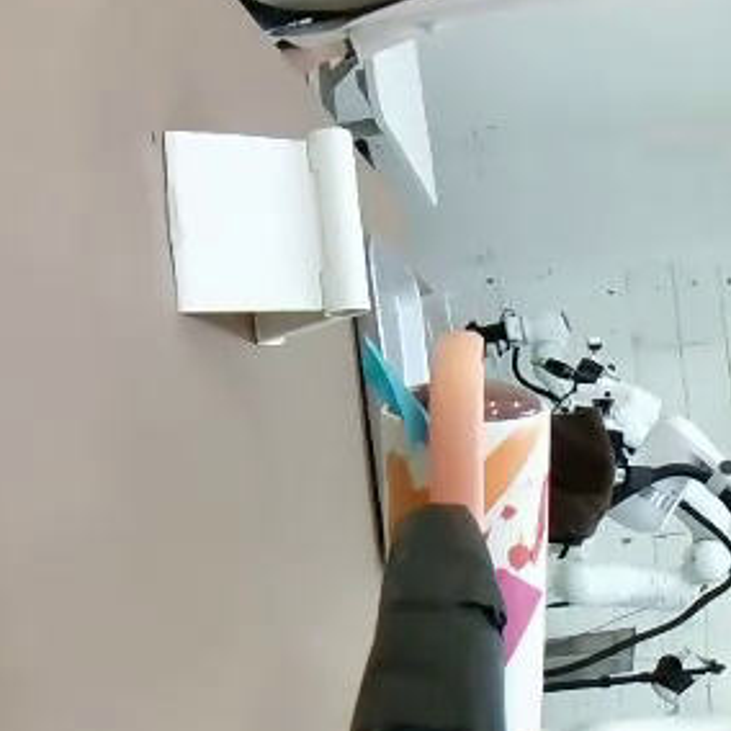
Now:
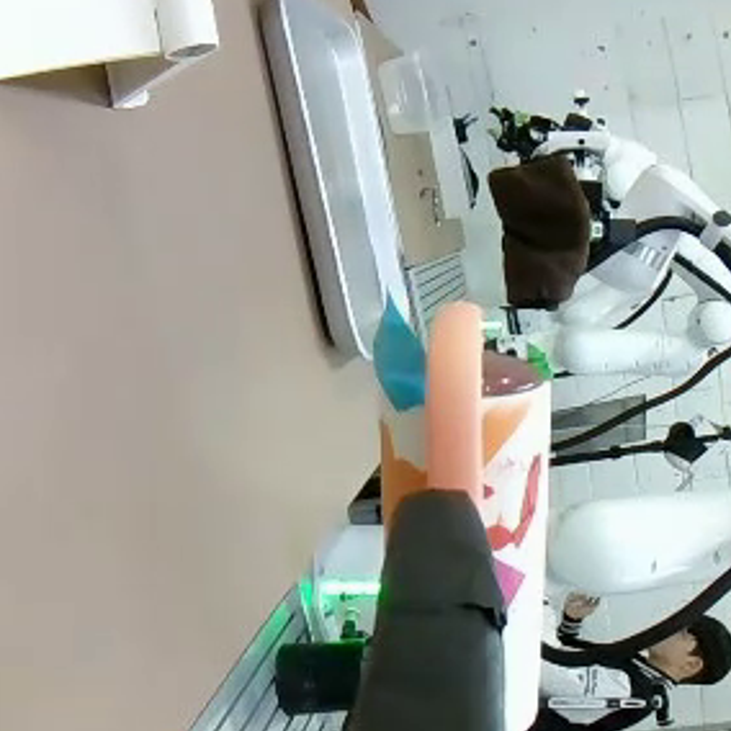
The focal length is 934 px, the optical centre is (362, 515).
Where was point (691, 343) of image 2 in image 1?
[684, 580]
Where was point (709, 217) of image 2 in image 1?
[716, 465]
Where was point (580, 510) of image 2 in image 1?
[587, 730]
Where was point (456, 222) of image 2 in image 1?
hidden
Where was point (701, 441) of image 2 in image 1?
[688, 673]
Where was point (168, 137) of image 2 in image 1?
[288, 372]
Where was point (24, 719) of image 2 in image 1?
out of view
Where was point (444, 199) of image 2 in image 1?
hidden
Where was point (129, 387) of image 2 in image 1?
[257, 586]
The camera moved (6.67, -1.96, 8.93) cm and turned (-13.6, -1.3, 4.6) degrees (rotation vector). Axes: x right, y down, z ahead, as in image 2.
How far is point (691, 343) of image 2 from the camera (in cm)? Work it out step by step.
Match in image 1: (684, 580)
Lens distortion: too large to triangulate
Estimated depth ≈ 205.8 cm
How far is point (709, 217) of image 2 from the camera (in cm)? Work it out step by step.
Match in image 1: (716, 465)
Lens distortion: too large to triangulate
Estimated depth ≈ 110.3 cm
